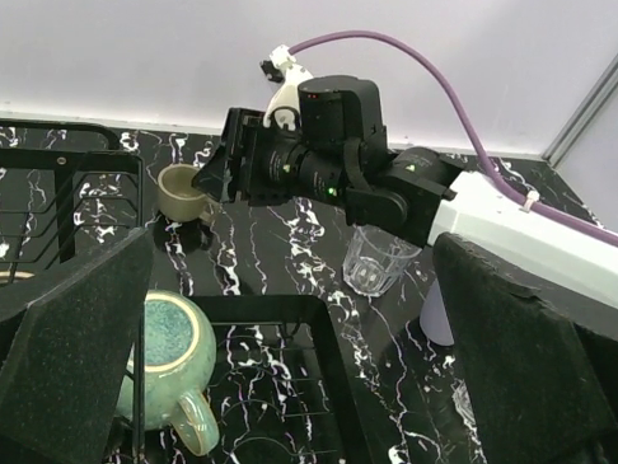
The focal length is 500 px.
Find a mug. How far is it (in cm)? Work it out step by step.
Location: (160, 355)
Endpoints: (181, 296), (181, 437)
Apparent span = 437 − 296 = 141 px
Real span ≈ 11.1 cm
Distance = focal length × real span ÷ apparent span = 500 × 11.1 ÷ 141 = 39.4 cm
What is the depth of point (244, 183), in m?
0.512
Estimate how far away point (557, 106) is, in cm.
97.8
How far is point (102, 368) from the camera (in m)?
0.113
